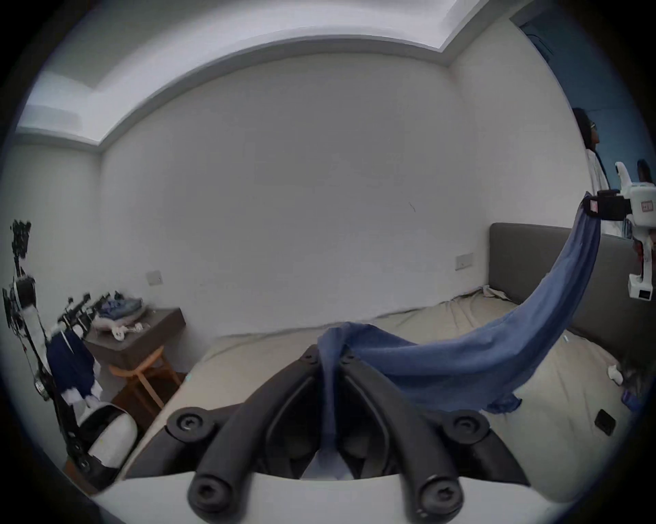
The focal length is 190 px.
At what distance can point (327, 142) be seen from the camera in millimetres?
955

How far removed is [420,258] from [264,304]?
0.985m

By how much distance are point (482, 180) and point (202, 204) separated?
1.873 metres

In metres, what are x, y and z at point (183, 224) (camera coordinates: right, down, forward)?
(-0.920, -0.244, 1.002)

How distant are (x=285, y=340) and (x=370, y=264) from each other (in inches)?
25.82

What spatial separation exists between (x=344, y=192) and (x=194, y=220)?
92.0 cm

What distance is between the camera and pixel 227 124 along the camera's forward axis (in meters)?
0.896

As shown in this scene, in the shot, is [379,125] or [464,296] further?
[464,296]

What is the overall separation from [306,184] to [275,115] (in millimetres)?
493

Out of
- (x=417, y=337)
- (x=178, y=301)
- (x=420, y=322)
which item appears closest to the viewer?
(x=417, y=337)

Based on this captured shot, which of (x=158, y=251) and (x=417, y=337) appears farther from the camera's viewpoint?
(x=158, y=251)

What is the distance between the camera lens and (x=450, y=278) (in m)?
1.143

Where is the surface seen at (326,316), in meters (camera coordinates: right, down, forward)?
(-0.012, 0.326, 1.151)

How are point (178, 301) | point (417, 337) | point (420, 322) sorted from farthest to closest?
point (178, 301) → point (420, 322) → point (417, 337)

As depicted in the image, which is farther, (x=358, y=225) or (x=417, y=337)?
(x=358, y=225)

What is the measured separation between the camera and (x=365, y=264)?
1099 millimetres

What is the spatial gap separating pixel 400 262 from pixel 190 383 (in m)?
1.325

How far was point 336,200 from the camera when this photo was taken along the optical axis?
1.023 meters

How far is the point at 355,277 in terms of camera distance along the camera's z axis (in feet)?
3.645

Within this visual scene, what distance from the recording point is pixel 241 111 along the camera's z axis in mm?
884

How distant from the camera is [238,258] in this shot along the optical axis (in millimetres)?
1061

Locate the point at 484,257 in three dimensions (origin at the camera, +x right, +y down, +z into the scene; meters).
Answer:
(1.136, -0.042, 1.123)

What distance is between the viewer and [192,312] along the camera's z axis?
43.83 inches
